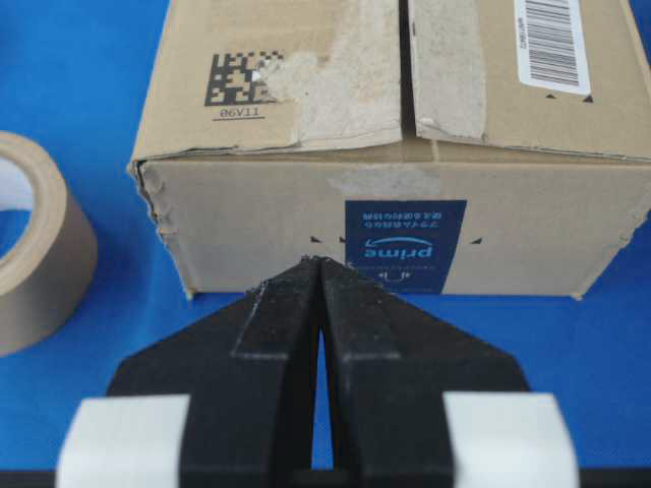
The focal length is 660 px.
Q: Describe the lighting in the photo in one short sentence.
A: The scene is lit softly and fairly evenly, with no harsh glare.
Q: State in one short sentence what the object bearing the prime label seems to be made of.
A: It seems to be made of brown cardboard.
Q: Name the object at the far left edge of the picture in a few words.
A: A roll of brown tape
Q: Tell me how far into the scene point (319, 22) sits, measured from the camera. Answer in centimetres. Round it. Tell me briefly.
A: Point (319, 22) appears at a camera distance of 28 centimeters.
